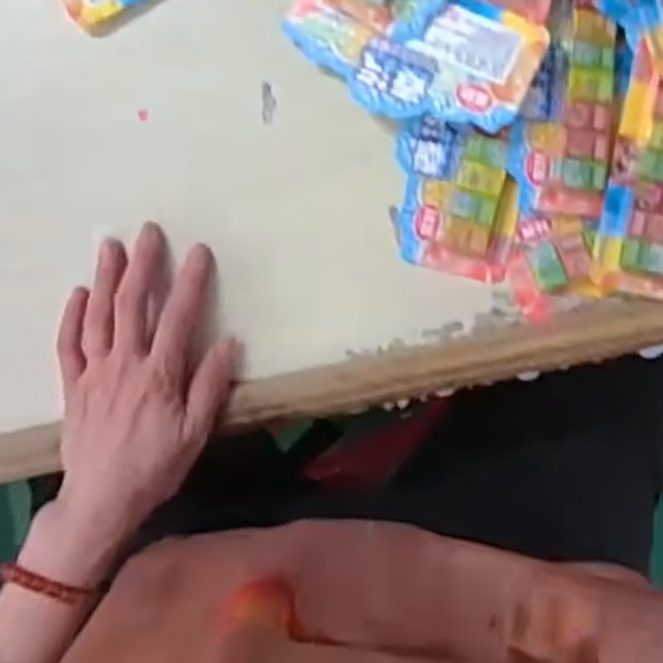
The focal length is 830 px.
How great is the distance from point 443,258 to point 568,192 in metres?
0.083

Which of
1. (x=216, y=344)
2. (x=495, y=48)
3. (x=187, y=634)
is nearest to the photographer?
(x=187, y=634)

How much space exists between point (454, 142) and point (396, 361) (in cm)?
13.3

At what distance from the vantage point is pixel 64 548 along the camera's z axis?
1.532 feet

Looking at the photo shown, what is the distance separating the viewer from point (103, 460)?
481 millimetres

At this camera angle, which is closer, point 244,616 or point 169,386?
point 244,616

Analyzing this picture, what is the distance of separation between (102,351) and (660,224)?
12.84 inches

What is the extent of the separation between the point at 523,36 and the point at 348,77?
4.02 inches

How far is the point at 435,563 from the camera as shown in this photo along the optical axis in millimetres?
395

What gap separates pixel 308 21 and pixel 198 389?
0.224 m

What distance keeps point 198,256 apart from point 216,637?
23.6 centimetres

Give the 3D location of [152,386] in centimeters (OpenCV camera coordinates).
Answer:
(-9.9, 3.0, 48.4)

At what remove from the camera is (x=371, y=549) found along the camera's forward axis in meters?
0.398

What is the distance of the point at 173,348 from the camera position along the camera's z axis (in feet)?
1.619

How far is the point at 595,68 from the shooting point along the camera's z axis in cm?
45.1

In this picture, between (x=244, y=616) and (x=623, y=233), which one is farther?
(x=623, y=233)

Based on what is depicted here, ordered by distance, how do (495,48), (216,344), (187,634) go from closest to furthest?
(187,634)
(495,48)
(216,344)

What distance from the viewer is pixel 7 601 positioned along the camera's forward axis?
0.463 metres

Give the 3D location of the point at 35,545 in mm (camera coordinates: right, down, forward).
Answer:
(-155, 112, 473)

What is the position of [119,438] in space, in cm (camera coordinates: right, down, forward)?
(-11.5, 5.8, 48.0)

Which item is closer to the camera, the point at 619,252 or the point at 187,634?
the point at 187,634

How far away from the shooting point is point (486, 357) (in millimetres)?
480

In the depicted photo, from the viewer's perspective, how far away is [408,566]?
0.393m
